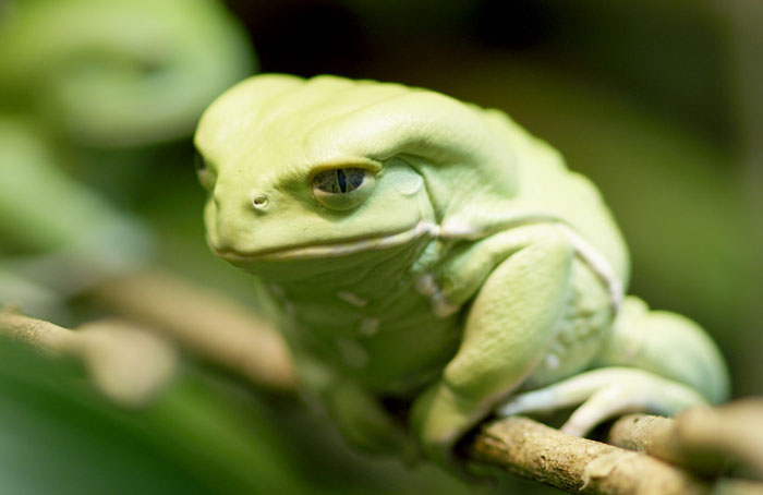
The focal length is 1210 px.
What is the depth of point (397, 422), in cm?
14.9
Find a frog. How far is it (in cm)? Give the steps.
Pixel: (434, 266)
Opposite edges: (198, 127), (717, 401)
Span in pixels = sqrt((717 - 198)^2 + (401 - 127)^2) = 587 px
Physical span: about 6.3 cm
Distance from the camera = focal length * physical span / span in pixels = 1210 * 6.3 / 587 = 13.0 cm
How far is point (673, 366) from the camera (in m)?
0.143
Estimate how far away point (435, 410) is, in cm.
13.7
